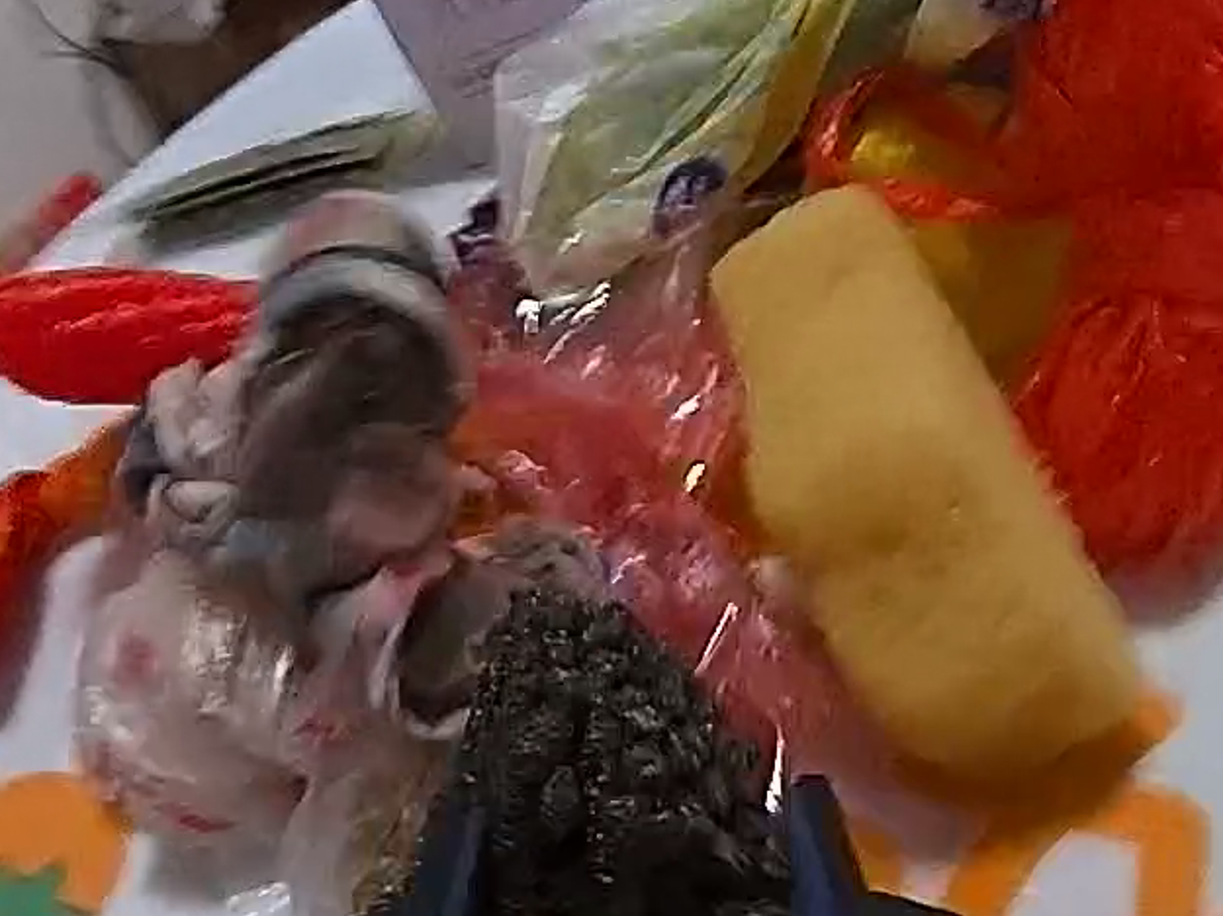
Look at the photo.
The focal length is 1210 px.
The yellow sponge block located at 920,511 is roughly 34 millimeters across.
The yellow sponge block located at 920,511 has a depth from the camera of 139 millimeters.
